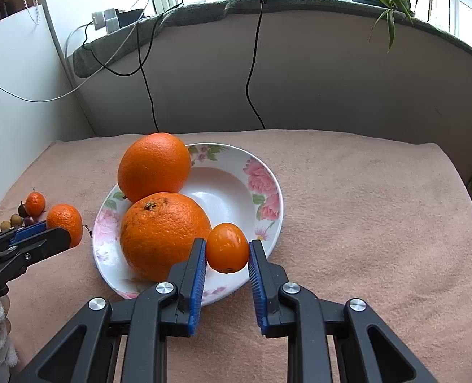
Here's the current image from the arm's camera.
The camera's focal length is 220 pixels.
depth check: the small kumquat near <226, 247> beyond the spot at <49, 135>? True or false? false
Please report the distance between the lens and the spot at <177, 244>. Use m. 0.137
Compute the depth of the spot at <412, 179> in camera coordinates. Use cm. 20.7
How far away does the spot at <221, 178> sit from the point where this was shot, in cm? 22.8
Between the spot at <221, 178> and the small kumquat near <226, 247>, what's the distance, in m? 0.126
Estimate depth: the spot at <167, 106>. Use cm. 44.4
